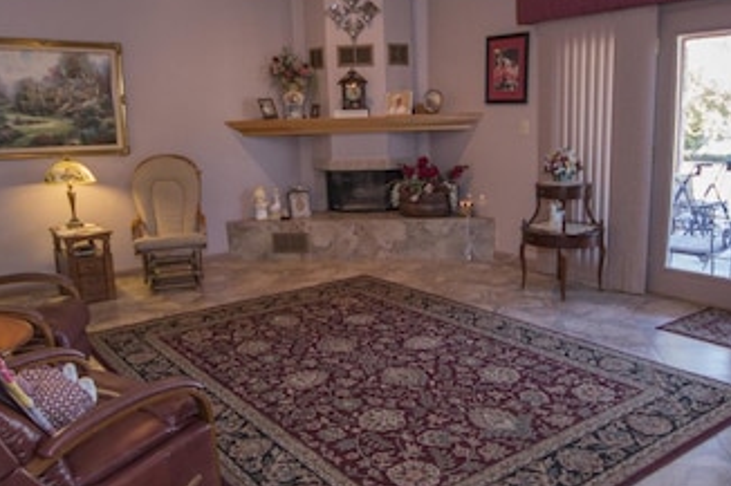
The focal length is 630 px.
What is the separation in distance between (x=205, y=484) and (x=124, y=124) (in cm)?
428

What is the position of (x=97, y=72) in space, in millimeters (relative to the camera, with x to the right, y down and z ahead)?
(-2336, -1497, 5598)

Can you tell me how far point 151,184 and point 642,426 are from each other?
4526 mm

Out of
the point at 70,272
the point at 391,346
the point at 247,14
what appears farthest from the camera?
the point at 247,14

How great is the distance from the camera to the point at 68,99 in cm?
551

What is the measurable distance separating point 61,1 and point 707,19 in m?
5.07

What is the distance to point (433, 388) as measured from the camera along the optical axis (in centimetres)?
337

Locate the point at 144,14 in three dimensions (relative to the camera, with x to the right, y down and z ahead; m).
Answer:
(-2.00, -2.09, 5.79)

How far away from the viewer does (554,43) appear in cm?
515

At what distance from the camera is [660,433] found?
9.25ft

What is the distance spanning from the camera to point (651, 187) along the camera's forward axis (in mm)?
4691

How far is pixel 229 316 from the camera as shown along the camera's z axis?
4642 mm

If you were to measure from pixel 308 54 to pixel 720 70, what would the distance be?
3.87 m

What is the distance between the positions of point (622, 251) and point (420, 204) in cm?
198

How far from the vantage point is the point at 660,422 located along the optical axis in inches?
115

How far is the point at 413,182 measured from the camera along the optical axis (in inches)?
246

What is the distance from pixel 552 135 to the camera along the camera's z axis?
17.4 feet

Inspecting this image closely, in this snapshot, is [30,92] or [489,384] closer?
[489,384]

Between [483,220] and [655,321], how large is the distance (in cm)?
210

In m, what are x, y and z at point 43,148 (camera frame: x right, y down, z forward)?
(-2.73, -0.81, 5.47)

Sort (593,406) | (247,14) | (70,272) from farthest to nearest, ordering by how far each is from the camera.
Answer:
(247,14) → (70,272) → (593,406)

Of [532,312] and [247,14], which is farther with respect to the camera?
[247,14]
